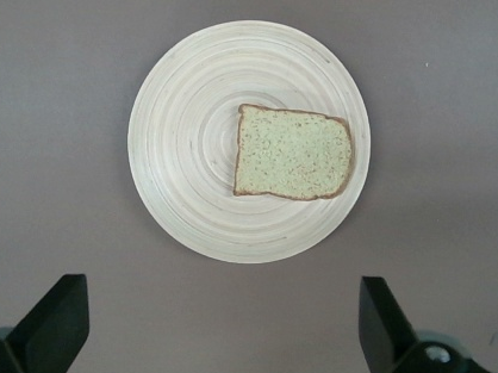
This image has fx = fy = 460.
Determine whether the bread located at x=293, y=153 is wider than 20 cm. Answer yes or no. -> no
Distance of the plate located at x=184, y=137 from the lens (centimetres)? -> 59.9
